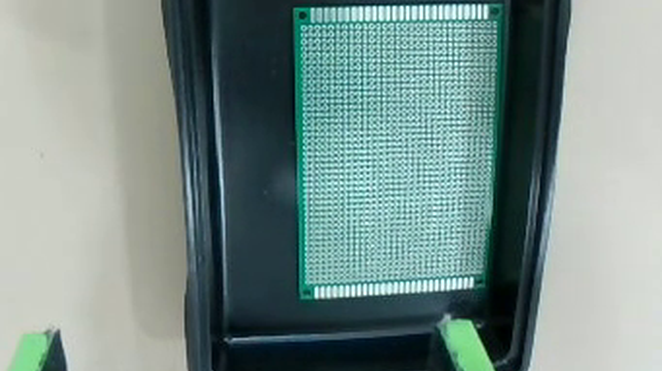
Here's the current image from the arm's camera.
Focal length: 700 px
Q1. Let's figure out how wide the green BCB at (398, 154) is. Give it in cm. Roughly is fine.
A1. 8 cm.

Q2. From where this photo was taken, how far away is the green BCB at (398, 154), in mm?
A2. 264 mm.

